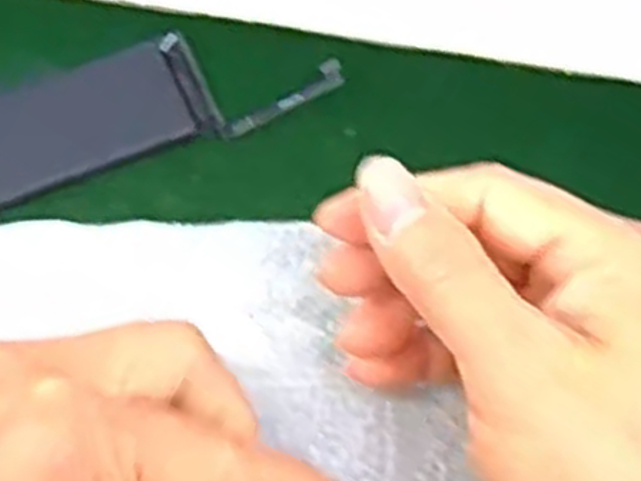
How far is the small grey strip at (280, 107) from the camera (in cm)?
33.4
